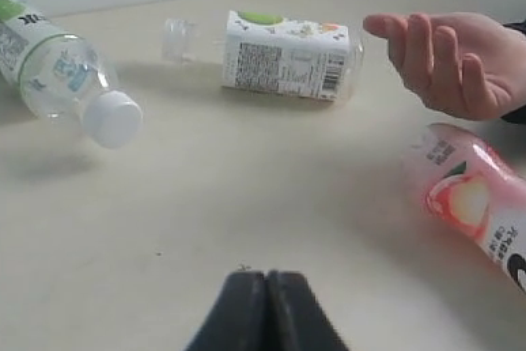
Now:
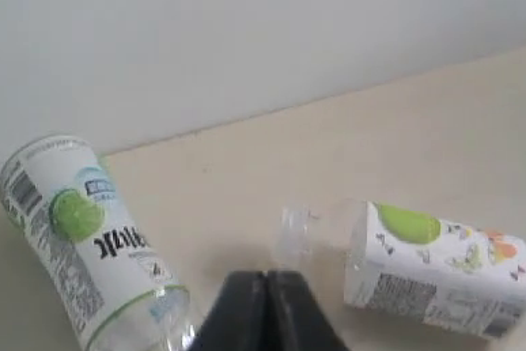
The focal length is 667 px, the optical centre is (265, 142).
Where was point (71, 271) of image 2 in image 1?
[3, 37]
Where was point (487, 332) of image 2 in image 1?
[325, 87]
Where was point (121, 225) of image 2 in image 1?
[39, 14]
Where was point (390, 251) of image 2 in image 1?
[245, 28]
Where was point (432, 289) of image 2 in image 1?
[279, 50]
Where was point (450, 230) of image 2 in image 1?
[290, 20]
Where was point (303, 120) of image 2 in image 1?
[187, 5]
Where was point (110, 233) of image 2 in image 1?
[31, 15]
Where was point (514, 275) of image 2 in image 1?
[336, 37]
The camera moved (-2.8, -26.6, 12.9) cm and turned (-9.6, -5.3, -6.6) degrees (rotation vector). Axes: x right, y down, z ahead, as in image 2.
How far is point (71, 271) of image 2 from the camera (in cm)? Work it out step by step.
In image 1: (3, 37)
Lens distortion: small
Without the rotation = (3, 37) rotated by (9.6, 5.3, 6.6) degrees = (82, -103)
Shift in y = -103 − 271 = -374 px
Pixels from centre = -103 − 142 = -245 px
Depth = (focal length × move down − pixels from centre × move ahead) / shift = (667 × (-26.6) − (-245) × 12.9) / (-374) = (-17742.2 − (-3160.5)) / (-374) = -14581.7 / (-374) = 39.0 cm
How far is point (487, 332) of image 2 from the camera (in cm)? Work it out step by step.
In image 1: (325, 87)
Lens distortion: small
Without the rotation = (325, 87) rotated by (9.6, 5.3, 6.6) degrees = (403, -18)
Shift in y = -18 − 332 = -350 px
Pixels from centre = -18 − 142 = -160 px
Depth = (focal length × move down − pixels from centre × move ahead) / shift = (667 × (-26.6) − (-160) × 12.9) / (-350) = (-17742.2 − (-2064)) / (-350) = -15678.2 / (-350) = 44.8 cm
